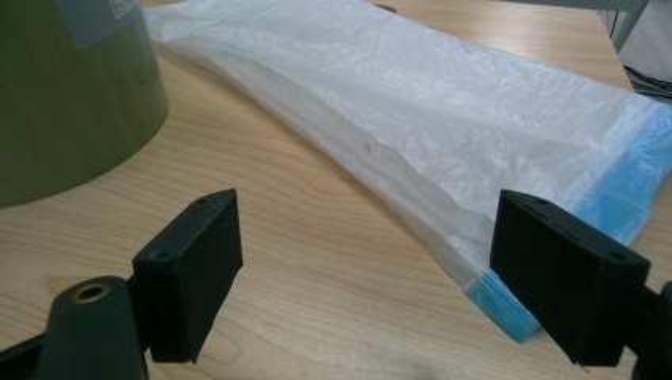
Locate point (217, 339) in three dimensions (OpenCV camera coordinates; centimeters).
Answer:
(-4.8, 6.1, 14.0)

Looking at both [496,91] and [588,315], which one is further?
[496,91]

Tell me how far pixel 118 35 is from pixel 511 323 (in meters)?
0.244

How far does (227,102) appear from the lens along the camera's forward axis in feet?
0.890

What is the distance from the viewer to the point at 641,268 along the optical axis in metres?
0.064

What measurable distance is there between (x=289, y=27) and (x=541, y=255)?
37.0 cm

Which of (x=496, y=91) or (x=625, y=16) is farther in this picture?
(x=625, y=16)

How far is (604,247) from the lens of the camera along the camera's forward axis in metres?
0.069

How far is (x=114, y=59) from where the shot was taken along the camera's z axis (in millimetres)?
192

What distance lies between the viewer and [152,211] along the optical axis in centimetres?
19.0

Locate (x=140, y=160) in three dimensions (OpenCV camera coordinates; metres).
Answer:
(-0.126, -0.019, 0.221)

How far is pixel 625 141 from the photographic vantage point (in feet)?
0.722

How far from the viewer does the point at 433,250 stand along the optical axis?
169mm

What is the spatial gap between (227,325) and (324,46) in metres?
0.282

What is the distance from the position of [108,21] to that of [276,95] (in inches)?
4.70

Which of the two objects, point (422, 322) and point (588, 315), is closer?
point (588, 315)

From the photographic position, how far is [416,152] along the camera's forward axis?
204mm

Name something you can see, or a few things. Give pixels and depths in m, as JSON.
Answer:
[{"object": "pale label", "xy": [99, 16], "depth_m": 0.176}, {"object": "plastic bag", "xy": [442, 135], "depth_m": 0.216}]
